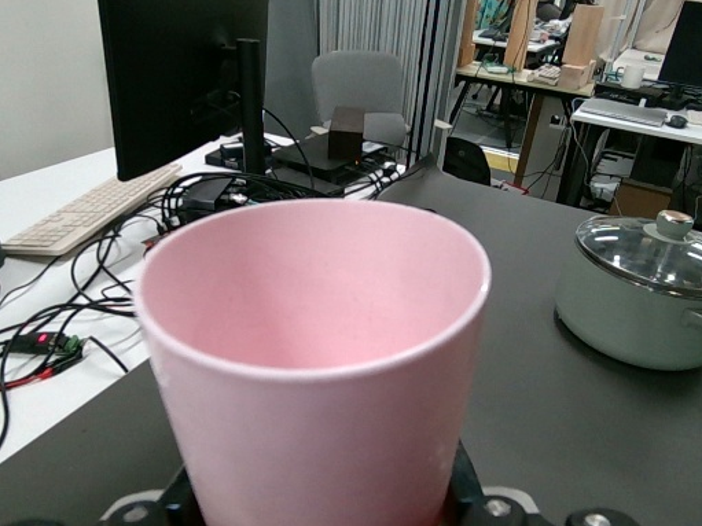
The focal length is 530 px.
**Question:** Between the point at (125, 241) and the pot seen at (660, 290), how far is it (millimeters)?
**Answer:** I get 849 mm.

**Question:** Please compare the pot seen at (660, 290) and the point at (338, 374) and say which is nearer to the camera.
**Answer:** It looks like the point at (338, 374) is nearer.

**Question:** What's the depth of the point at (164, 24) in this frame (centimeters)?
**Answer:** Close to 81.6 cm.

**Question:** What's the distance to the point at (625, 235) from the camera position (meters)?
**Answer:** Around 0.753 m.

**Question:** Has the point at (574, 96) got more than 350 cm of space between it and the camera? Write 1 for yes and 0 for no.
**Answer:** 0

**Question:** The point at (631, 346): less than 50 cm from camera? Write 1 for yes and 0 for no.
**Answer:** 0

